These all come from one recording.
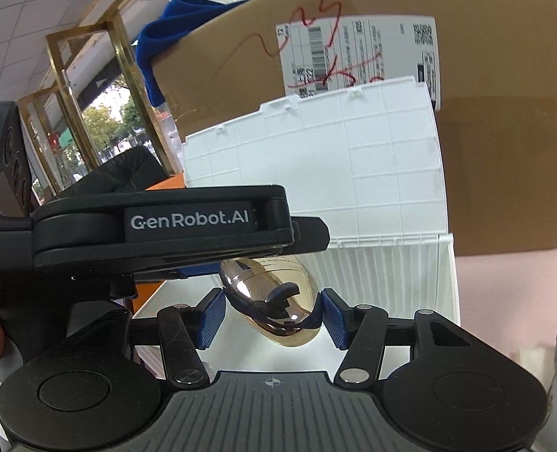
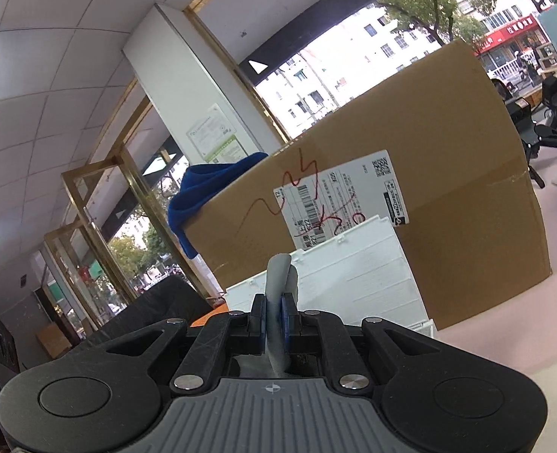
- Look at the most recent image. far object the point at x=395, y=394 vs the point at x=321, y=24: The point at x=321, y=24.
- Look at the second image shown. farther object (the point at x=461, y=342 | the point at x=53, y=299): The point at x=53, y=299.
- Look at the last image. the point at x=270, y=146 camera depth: 173.7 centimetres.
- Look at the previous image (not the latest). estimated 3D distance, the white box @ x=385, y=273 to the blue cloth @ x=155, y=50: 30.0 centimetres.
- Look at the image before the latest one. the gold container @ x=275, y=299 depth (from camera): 11.8 centimetres.
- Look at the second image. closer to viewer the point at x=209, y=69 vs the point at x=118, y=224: The point at x=209, y=69.
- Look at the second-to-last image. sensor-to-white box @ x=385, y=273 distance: 18.8 centimetres.
